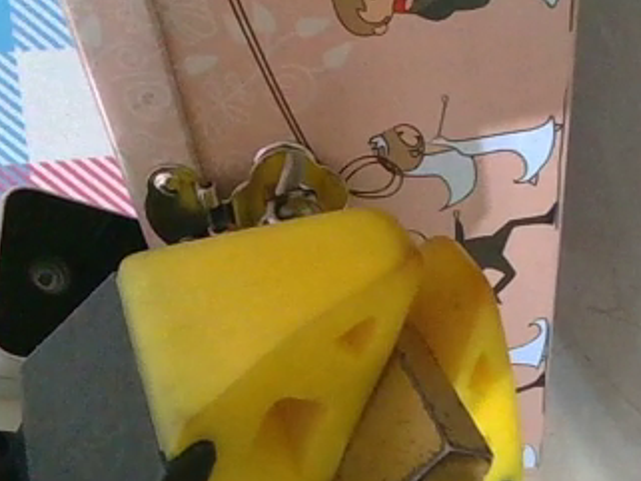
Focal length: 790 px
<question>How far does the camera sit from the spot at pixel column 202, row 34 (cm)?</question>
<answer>12.5</answer>
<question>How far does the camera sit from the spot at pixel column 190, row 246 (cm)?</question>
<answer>10.7</answer>
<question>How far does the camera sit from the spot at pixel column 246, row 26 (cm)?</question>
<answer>12.5</answer>
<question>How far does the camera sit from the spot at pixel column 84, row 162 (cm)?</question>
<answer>64.7</answer>
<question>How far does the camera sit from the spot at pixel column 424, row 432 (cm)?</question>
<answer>9.1</answer>
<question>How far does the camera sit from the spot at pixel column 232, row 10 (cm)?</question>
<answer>12.4</answer>
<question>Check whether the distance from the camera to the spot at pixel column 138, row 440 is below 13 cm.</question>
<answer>Yes</answer>
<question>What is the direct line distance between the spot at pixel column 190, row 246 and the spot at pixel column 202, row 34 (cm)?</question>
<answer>3.7</answer>
